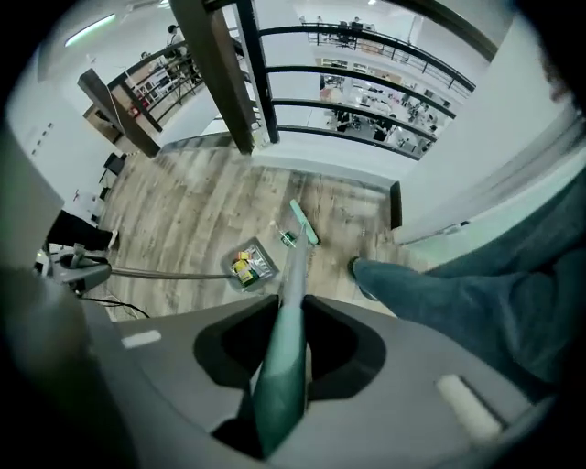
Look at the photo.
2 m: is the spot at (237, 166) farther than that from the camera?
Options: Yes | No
No
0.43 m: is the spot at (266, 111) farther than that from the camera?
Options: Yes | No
Yes
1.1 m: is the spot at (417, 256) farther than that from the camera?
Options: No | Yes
No
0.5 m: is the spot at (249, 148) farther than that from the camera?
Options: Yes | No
Yes
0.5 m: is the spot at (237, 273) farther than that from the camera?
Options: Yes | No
Yes
